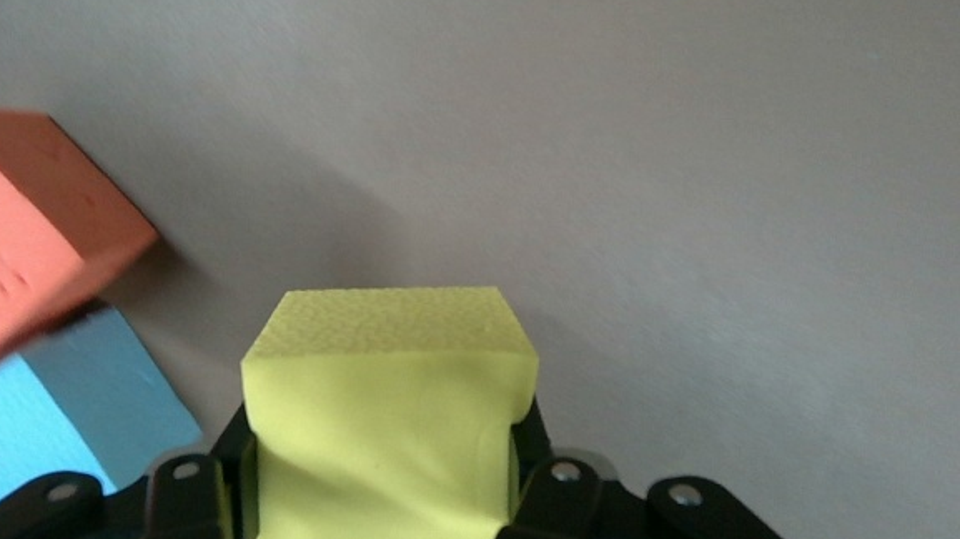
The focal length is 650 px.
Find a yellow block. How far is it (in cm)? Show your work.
Location: (388, 395)
Edges: (258, 439), (508, 439)
Size in the image = 508 - 258 = 250 px
True size ≈ 5.2 cm
Distance = focal length * true size / size in the image = 650 * 5.2 / 250 = 13.5 cm
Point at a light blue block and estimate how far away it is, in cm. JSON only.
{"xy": [82, 403], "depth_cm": 19.9}
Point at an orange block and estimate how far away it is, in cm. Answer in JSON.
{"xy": [15, 228], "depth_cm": 18.5}
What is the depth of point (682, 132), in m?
0.251
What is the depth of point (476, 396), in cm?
13.4
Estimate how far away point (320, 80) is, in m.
0.243
